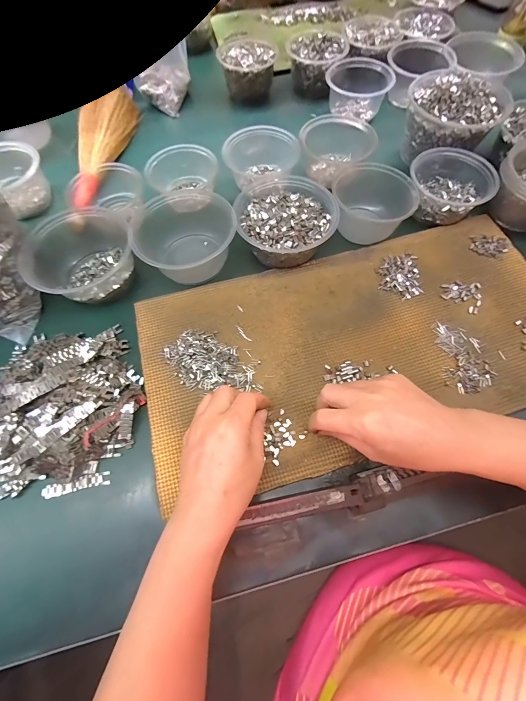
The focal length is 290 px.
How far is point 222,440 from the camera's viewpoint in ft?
0.777

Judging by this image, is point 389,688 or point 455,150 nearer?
point 389,688

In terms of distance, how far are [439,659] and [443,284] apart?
371 millimetres

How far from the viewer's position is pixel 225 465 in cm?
23.0

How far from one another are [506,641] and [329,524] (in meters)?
0.136

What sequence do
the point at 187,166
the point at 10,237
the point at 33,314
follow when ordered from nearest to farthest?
the point at 10,237
the point at 33,314
the point at 187,166

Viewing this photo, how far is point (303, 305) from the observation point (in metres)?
0.382

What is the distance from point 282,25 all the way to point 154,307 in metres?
0.728

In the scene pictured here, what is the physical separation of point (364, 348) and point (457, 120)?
0.355 meters

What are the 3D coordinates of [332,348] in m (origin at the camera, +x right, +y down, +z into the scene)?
(0.084, -0.003, 0.357)

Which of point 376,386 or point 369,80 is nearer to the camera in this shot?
point 376,386

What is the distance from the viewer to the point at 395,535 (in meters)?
0.282

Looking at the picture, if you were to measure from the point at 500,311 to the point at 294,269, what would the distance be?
26.8 centimetres

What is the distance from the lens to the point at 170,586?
21.9 cm

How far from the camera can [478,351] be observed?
0.347 m

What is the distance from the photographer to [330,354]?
0.352 meters

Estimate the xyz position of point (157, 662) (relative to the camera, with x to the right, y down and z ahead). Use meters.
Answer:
(-0.073, 0.214, 0.200)

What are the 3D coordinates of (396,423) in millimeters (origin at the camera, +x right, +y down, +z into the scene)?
(109, 59, 238)

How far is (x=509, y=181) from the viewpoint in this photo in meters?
0.376

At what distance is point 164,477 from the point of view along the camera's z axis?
0.988ft

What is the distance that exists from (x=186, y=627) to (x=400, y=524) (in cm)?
20.7

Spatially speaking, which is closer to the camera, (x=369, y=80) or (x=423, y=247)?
(x=423, y=247)

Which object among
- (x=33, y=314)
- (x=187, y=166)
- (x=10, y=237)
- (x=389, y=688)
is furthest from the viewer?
(x=187, y=166)
